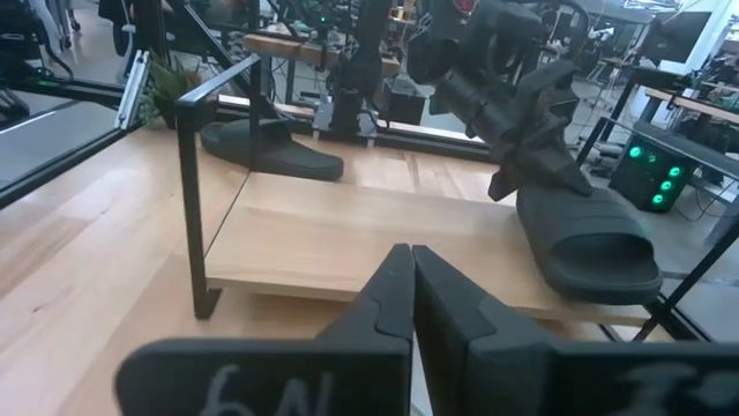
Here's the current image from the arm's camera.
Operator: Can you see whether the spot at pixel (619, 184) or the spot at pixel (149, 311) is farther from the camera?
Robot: It would be the spot at pixel (619, 184).
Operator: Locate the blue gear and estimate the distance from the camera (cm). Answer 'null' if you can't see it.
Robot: null
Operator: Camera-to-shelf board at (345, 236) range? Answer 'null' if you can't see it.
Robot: Depth: 36.8 cm.
